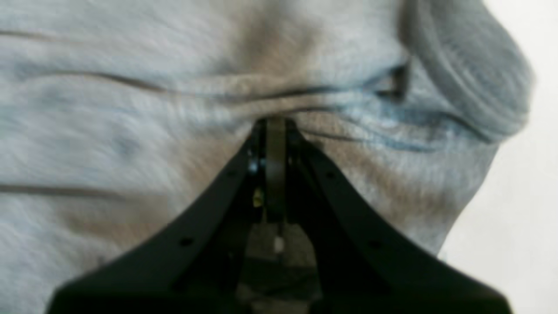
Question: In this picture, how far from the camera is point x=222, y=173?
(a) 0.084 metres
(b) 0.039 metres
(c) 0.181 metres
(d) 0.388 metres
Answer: a

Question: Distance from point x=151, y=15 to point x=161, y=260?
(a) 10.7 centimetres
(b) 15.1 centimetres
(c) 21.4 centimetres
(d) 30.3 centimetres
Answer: a

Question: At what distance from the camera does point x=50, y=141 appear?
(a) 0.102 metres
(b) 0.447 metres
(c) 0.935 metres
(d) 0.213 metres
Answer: a

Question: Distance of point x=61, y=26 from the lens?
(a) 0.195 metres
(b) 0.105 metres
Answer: b

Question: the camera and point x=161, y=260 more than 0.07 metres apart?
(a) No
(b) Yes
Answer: a

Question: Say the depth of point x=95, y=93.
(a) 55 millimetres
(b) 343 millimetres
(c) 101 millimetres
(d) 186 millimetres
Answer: c

